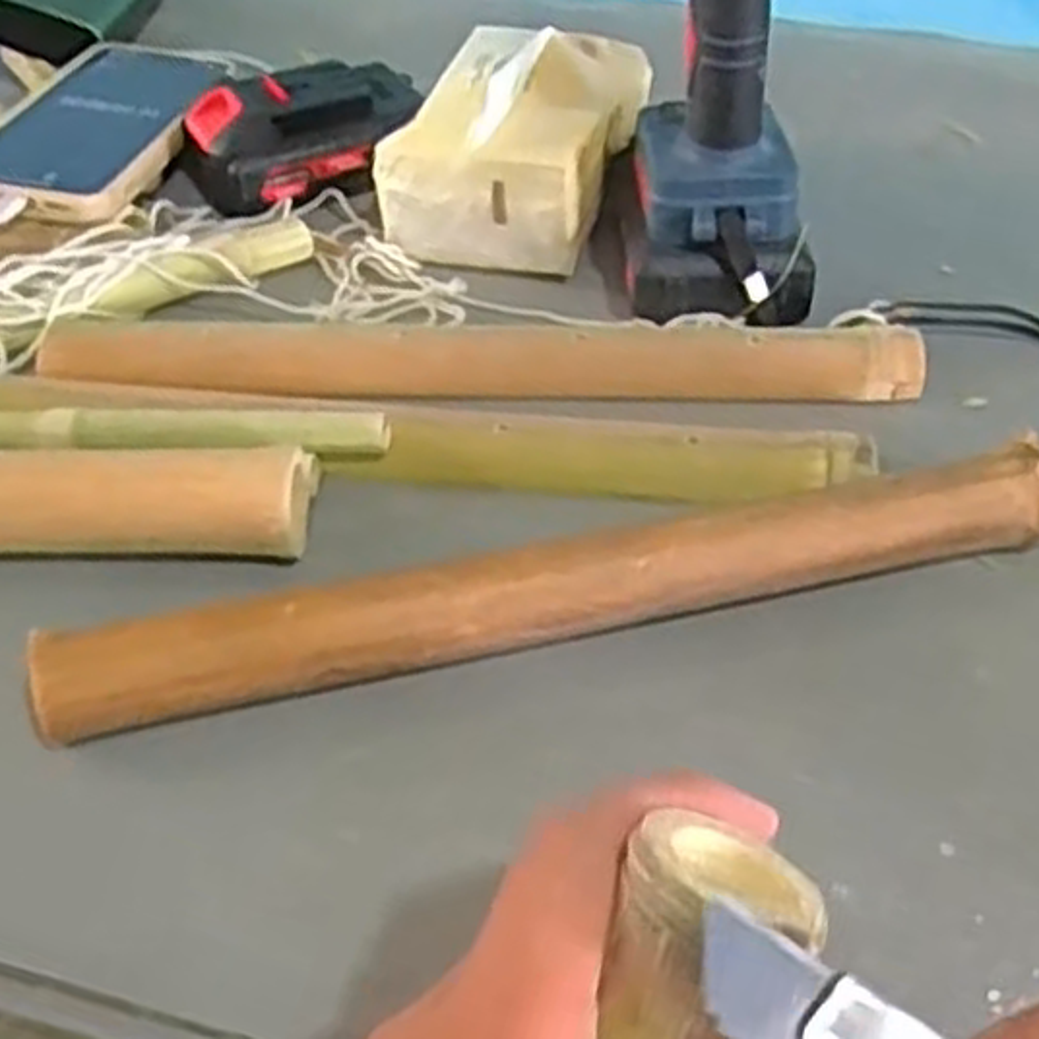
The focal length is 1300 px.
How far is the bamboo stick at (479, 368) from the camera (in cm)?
50.7
